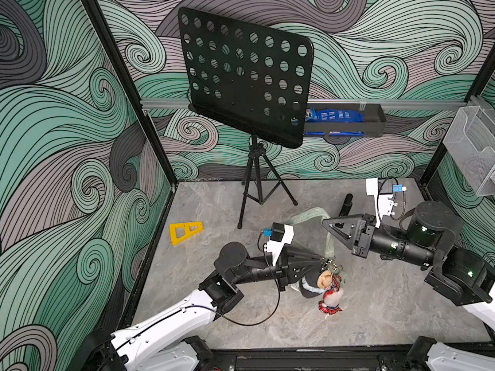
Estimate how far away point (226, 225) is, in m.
1.080
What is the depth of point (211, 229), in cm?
105.5
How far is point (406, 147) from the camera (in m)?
1.148
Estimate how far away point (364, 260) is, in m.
0.970
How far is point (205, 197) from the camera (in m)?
1.171
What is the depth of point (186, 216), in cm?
111.2
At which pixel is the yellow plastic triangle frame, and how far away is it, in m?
(182, 231), 1.037 m
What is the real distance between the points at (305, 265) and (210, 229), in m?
0.576
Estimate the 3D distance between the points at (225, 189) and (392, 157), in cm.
76.2
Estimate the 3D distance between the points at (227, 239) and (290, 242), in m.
0.522
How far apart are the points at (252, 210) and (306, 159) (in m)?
0.332
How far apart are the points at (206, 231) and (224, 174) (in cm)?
31.9
